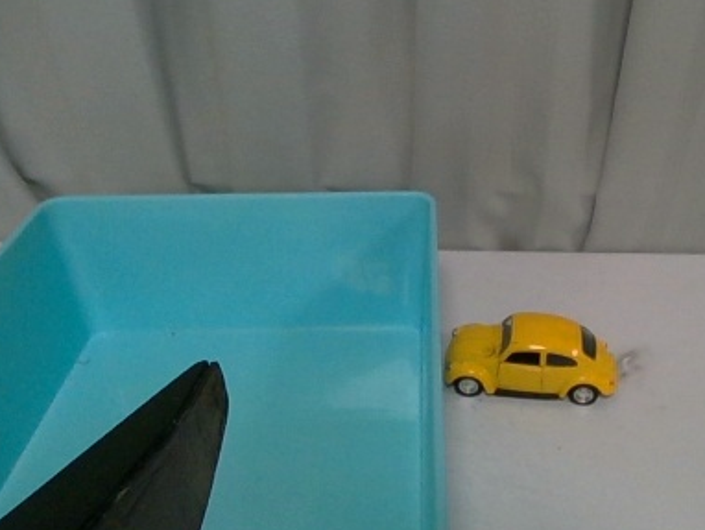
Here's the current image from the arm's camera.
**Which is farther out, the spot at pixel x=120, y=159 or the spot at pixel x=253, y=43?**
The spot at pixel x=120, y=159.

**what depth is the spot at pixel x=521, y=126 at
(Unit: centimeters)**
49.2 cm.

**Between the spot at pixel x=576, y=100 and the spot at pixel x=347, y=503, what's closest to the camera?**
The spot at pixel x=347, y=503.

**I need the actual distance from the spot at pixel x=347, y=503 to the spot at pixel x=120, y=159, not the on-screen one. (Unit: centimeters)**
29.9 cm.

**What's the z-distance of the spot at pixel x=565, y=386 from the camera in centimeters?**
42.9 cm.

**How far does the camera sit from the spot at pixel x=676, y=479 in centimeters?**
38.9 cm.

